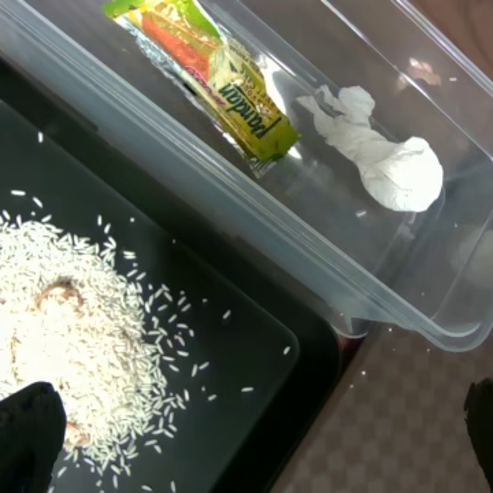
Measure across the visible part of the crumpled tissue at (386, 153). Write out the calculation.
Physical span ~ 9.2 cm
Endpoints: (337, 95), (429, 205)
Span in pixels = sqrt((429 - 337)**2 + (205 - 95)**2) = 143 px
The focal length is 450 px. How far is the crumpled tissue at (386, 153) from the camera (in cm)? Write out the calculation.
Depth = focal length * physical span / span in pixels = 450 * 9.2 / 143 = 29.0 cm
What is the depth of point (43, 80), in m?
0.23
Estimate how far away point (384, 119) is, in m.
0.28
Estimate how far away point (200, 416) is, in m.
0.27
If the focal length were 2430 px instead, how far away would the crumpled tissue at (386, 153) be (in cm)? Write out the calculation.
Depth = focal length * physical span / span in pixels = 2430 * 9.2 / 143 = 156.3 cm
